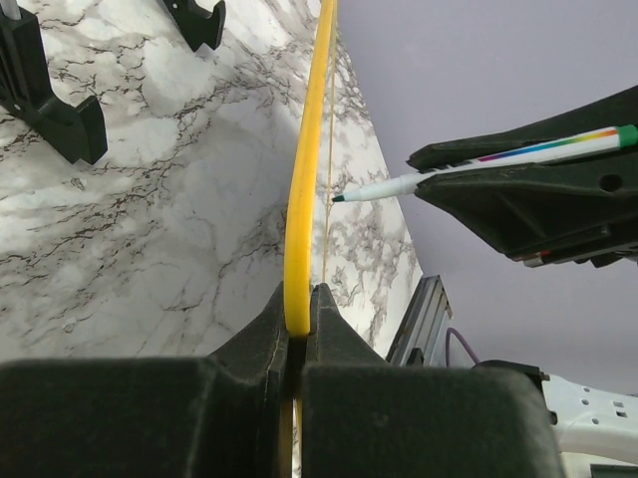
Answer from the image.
I want to know how far the spot at pixel [96, 242] is from the camera. (in centimeters)
19.2
I want to know how far the spot at pixel [450, 89] is from the camera. (in centimeters)
58.9
I want to know how far the spot at pixel [327, 331] is from the camera. (in centimeters)
9.4
I want to know how far the spot at pixel [61, 318] is from the camera. (in centimeters)
17.1
